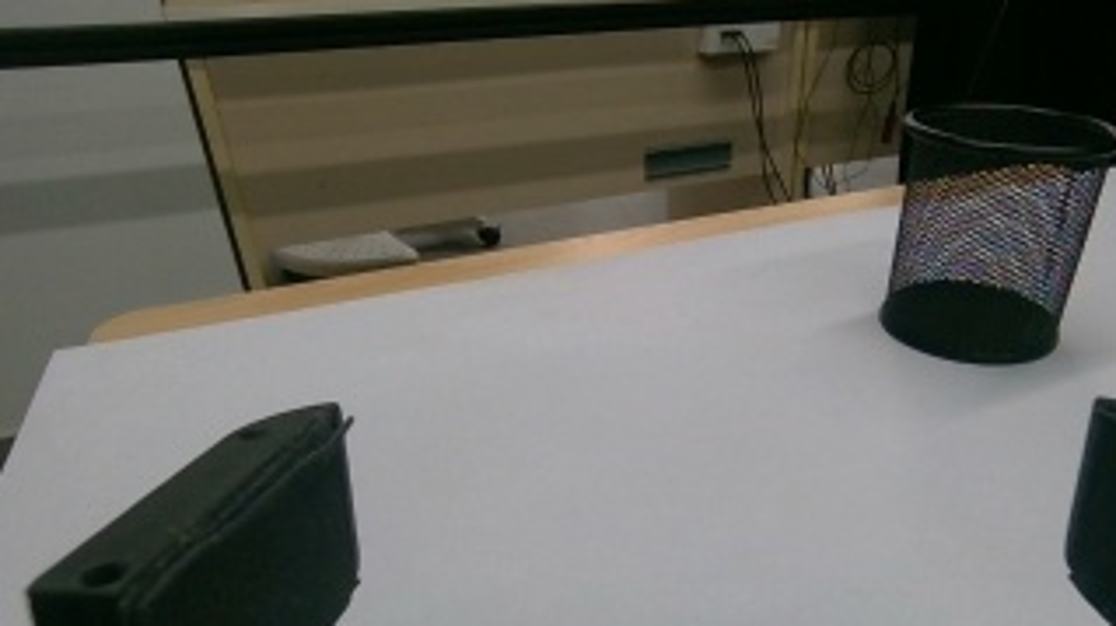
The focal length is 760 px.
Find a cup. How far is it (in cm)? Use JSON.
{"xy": [1009, 162], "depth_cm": 29.9}
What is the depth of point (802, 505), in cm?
26.0
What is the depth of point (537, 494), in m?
0.266
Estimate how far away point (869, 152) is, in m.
1.834
